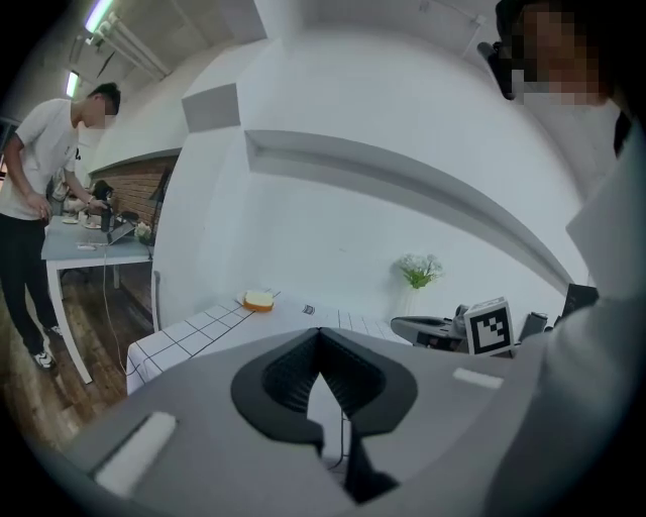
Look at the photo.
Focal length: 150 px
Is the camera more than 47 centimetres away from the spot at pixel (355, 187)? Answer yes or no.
yes
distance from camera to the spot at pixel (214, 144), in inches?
21.7 inches
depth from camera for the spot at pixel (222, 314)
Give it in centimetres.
39.3 centimetres
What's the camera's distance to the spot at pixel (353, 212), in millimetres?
708 millimetres
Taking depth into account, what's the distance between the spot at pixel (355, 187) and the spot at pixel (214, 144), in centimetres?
73.7 centimetres
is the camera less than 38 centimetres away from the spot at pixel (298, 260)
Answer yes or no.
no
